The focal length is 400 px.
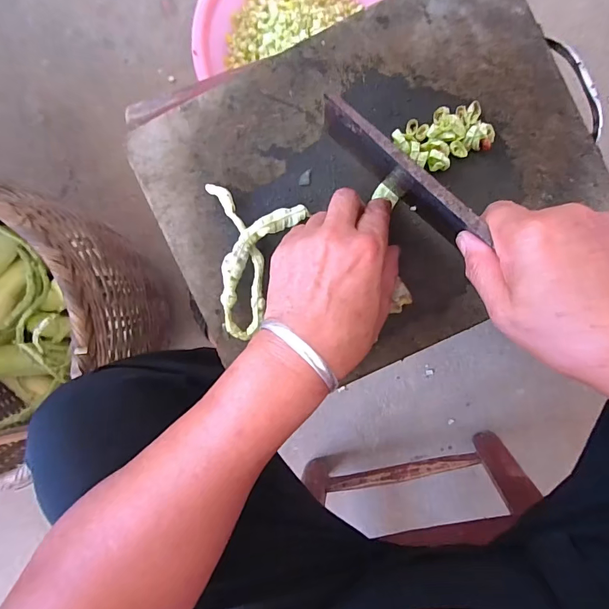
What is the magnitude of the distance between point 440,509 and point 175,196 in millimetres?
727

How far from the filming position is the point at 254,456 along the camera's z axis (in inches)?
9.35

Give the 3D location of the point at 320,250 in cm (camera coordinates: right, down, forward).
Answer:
(1.1, -3.5, 24.8)

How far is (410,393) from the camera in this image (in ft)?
2.418

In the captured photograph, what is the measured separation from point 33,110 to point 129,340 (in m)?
0.553

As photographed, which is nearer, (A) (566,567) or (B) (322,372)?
(B) (322,372)

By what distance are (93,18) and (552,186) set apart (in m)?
0.851

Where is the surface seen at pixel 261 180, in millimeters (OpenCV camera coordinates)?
(-35, -106, 339)

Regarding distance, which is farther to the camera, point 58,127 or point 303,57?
point 58,127

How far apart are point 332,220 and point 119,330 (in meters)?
0.368

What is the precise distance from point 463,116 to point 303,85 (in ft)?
0.444

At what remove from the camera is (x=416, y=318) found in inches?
12.95

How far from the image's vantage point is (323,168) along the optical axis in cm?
33.1

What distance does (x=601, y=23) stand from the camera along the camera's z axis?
623 millimetres

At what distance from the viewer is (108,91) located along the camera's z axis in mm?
764

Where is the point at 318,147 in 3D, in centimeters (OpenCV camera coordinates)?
(1.3, -13.2, 33.1)

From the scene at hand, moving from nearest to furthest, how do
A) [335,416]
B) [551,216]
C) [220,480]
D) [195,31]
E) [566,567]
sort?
[551,216] < [220,480] < [566,567] < [195,31] < [335,416]

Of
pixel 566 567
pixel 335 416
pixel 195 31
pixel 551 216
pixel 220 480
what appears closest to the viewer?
pixel 551 216

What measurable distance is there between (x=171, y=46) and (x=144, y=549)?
79.9 cm

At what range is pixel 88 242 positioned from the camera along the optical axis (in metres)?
0.519

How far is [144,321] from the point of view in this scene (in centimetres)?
56.4

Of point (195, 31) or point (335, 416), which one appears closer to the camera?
point (195, 31)

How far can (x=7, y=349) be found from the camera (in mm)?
661
